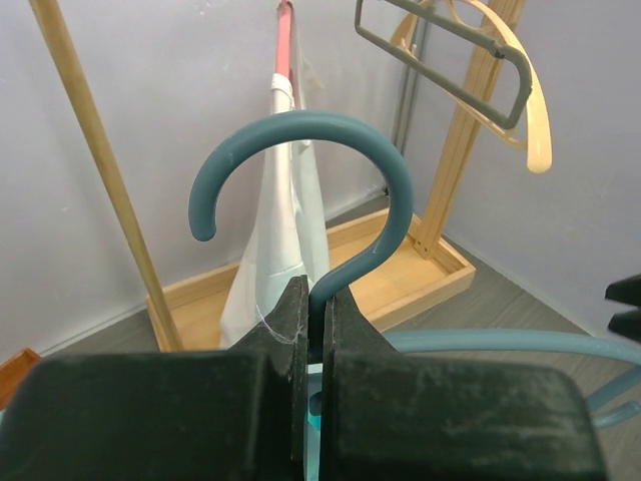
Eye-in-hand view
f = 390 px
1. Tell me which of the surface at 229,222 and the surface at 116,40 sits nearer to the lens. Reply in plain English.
The surface at 116,40 is in front.
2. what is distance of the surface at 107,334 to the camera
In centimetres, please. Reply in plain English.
Looks like 67.6 centimetres.
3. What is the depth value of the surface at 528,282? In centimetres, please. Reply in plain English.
Maybe 80.2 centimetres.
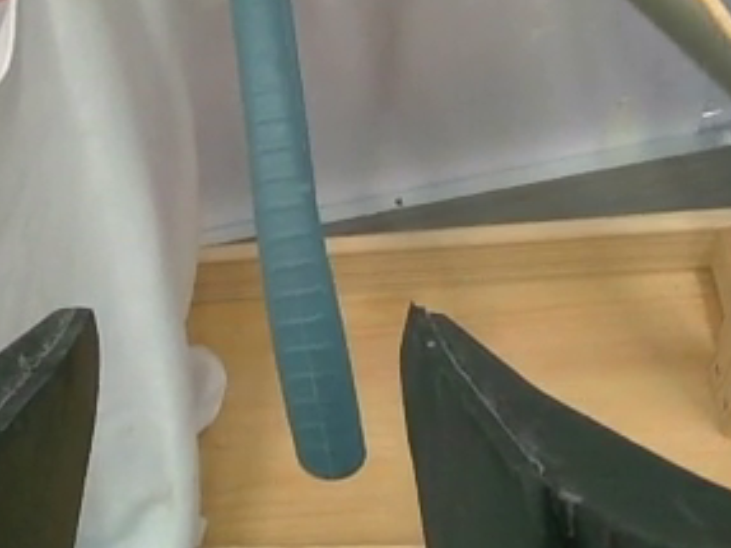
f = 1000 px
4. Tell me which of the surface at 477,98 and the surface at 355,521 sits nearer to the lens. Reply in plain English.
The surface at 355,521 is in front.
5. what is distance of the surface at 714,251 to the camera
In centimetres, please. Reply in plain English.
Looks like 68.1 centimetres.
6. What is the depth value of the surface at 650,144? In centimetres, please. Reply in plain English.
Maybe 79.4 centimetres.
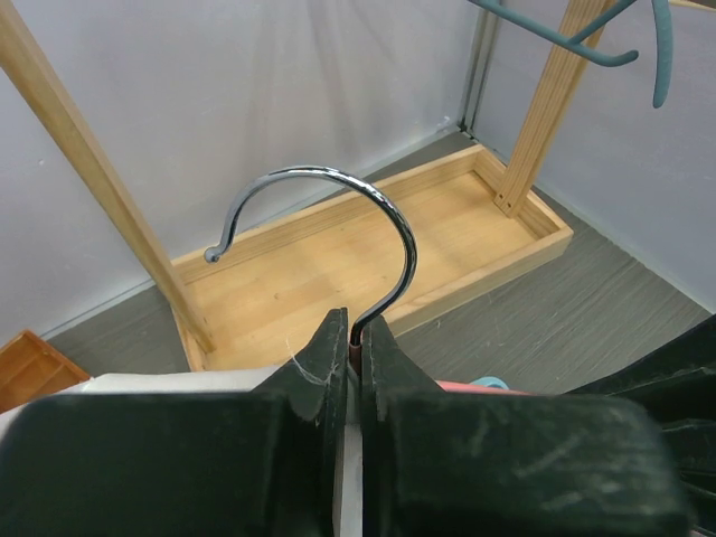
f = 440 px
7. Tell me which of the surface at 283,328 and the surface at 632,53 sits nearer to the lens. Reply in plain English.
The surface at 632,53 is in front.
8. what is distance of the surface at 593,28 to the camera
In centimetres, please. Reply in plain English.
Looks like 28.7 centimetres.
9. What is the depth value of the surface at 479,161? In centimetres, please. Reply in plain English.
Maybe 77.5 centimetres.
